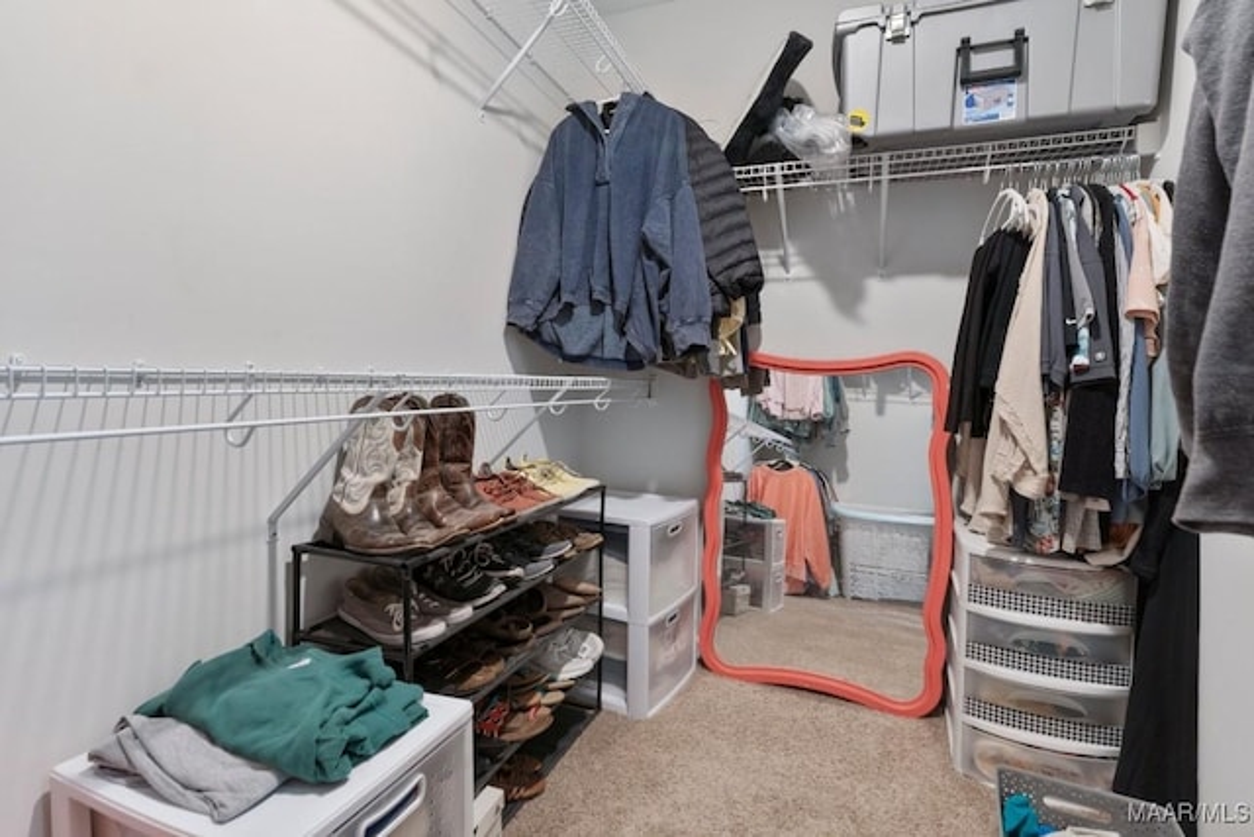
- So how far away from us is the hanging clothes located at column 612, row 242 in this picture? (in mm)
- 1949 millimetres
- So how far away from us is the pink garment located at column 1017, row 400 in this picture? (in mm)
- 1697 millimetres
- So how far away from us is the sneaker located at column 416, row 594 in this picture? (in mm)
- 1481 millimetres
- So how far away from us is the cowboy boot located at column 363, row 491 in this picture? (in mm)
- 1424 millimetres
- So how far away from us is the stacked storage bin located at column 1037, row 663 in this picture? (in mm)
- 1774 millimetres
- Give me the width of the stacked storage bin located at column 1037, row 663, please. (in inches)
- 17.2 inches
